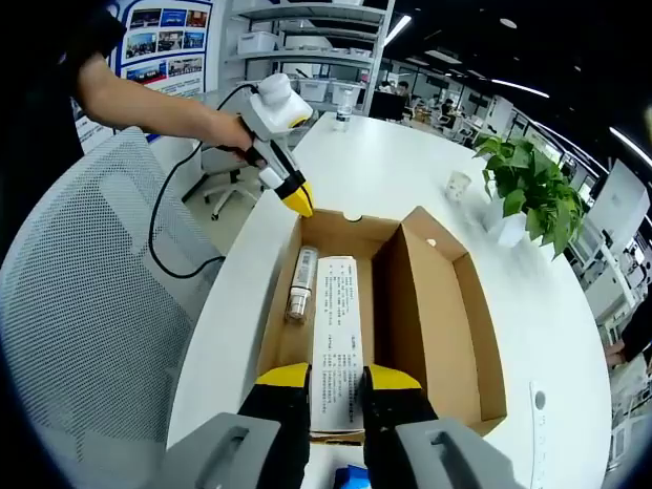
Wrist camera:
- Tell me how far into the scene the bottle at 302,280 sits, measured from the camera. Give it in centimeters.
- 30.2 cm
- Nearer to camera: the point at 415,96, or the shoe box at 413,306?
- the shoe box at 413,306
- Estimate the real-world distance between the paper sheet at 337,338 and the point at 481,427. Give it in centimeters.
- 23.6 cm
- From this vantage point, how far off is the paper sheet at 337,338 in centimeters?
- 10.9 cm
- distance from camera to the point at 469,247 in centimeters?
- 45.4 cm
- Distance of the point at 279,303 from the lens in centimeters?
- 24.0 cm
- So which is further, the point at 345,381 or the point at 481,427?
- the point at 481,427
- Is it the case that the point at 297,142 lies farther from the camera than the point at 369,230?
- yes
